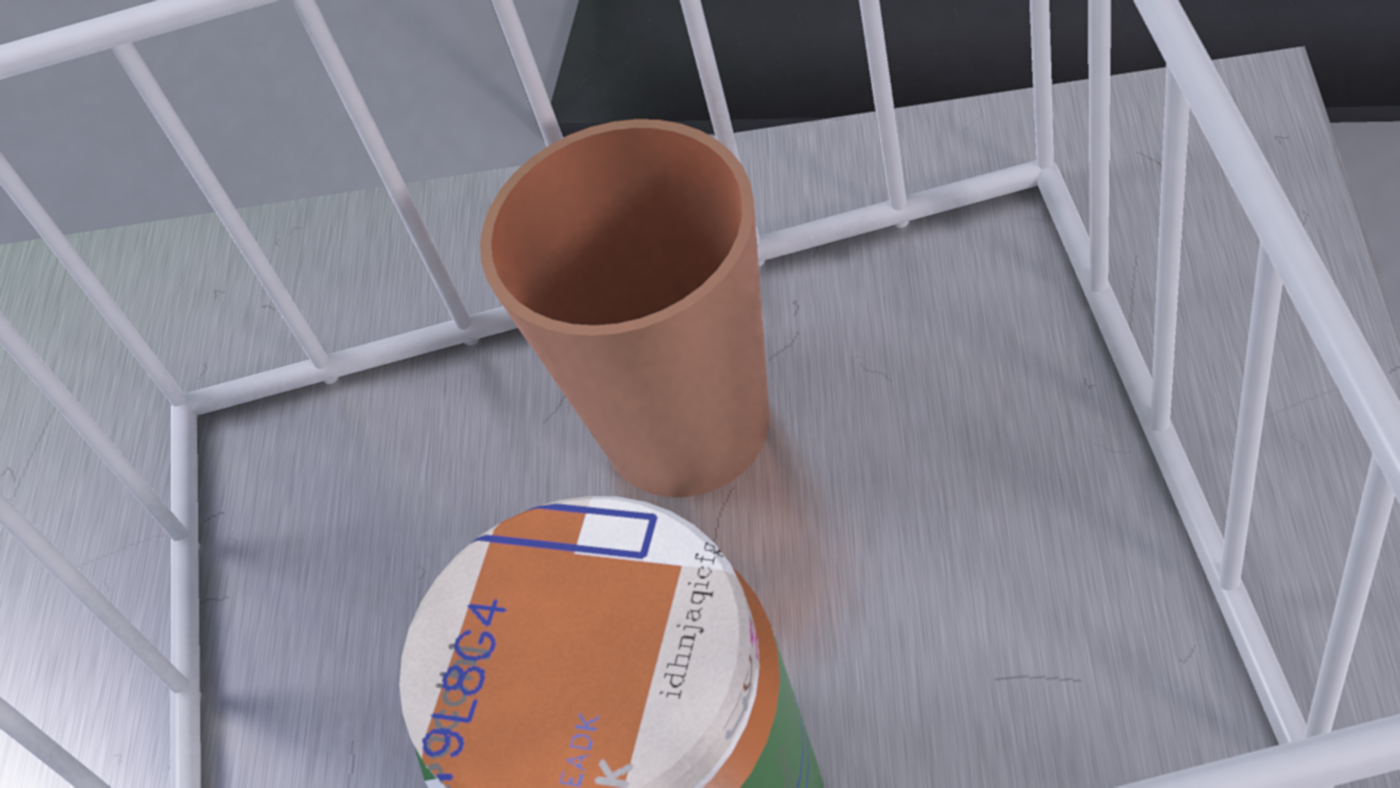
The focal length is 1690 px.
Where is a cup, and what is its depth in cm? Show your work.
Position in the image: (630, 259)
Edge pixels: (557, 141), (764, 442)
Apparent size = sqrt((764 - 557)**2 + (442 - 141)**2) = 365 px
Real size ~ 10.6 cm
Distance from the camera = focal length * real size / apparent size = 1690 * 10.6 / 365 = 49.1 cm
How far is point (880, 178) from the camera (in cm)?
54.6
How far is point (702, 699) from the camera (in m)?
0.339
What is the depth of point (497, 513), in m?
0.500
